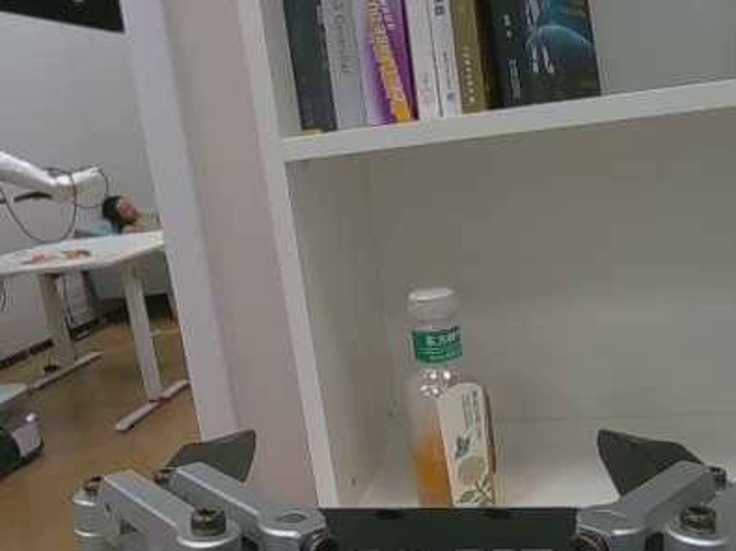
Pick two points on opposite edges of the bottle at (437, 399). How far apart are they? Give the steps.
Actual size: about 6.9 cm
Edge pixels: (404, 404), (484, 392)
Size in the image = sqrt((484 - 404)^2 + (404 - 392)^2) = 81 px
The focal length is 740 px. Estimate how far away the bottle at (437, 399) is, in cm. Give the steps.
Distance from the camera = focal length * actual size / size in the image = 740 * 6.9 / 81 = 63.0 cm
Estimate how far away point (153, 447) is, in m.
2.868
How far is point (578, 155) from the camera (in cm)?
76.0
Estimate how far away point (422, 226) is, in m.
0.810
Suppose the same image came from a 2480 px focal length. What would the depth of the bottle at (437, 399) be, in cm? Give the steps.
Distance from the camera = focal length * actual size / size in the image = 2480 * 6.9 / 81 = 211.3 cm
